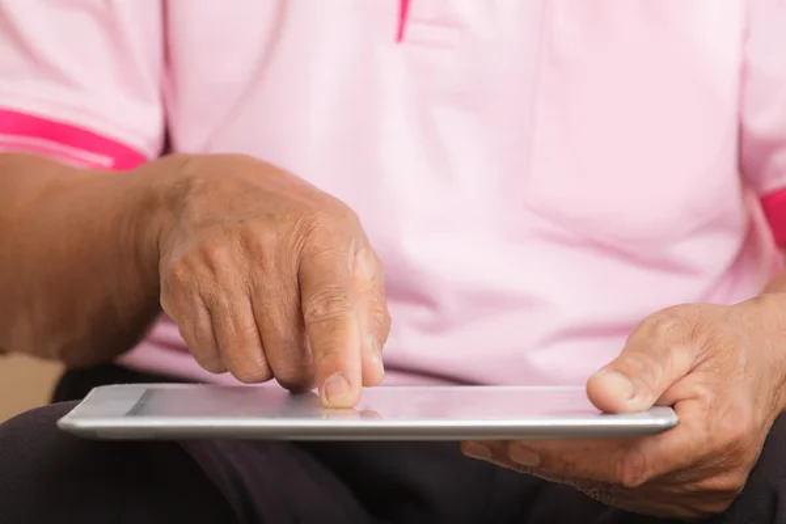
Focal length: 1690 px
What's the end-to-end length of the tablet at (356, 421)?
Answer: about 23 cm
